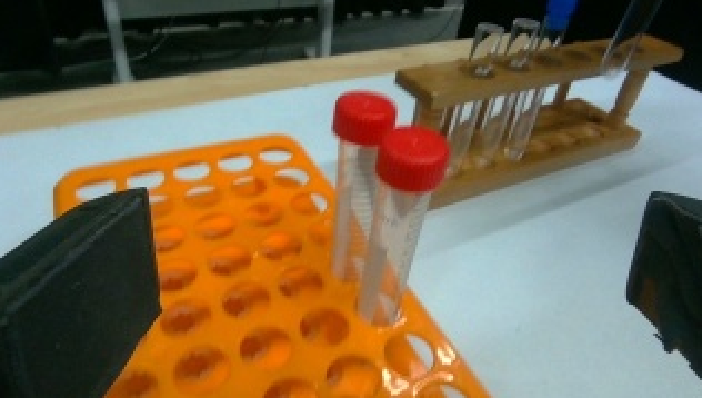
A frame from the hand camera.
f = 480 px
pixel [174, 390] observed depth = 6.0 in
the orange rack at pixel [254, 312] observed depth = 7.1 in
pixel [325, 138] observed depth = 14.6 in
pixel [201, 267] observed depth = 7.6 in
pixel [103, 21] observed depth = 76.6 in
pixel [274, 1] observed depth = 70.0 in
